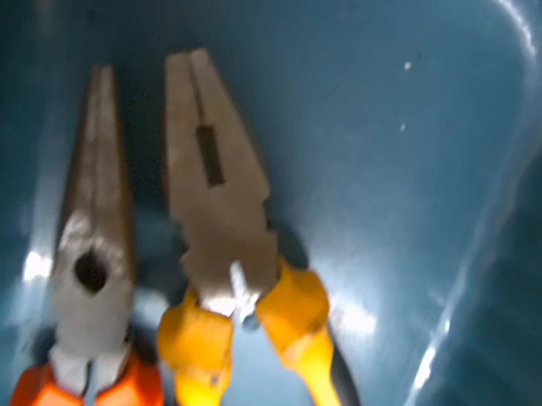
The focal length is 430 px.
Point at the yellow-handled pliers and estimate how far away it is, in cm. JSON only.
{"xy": [242, 281], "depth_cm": 11.0}
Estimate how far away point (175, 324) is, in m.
0.111
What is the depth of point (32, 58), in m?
0.097
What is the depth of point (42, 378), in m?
0.109
